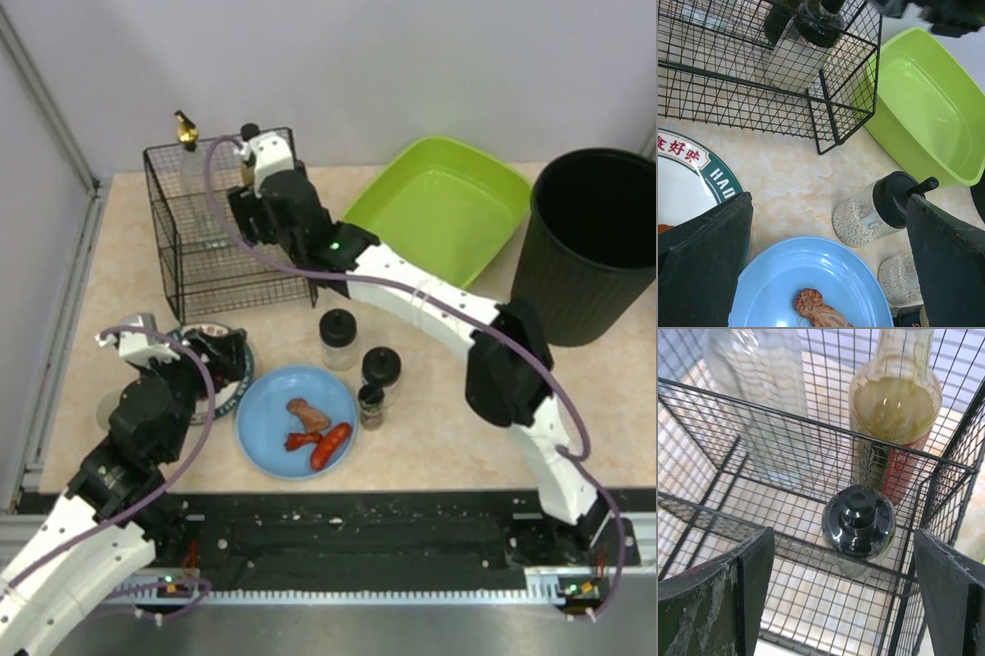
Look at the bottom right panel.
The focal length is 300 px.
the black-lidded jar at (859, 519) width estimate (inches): 2.2
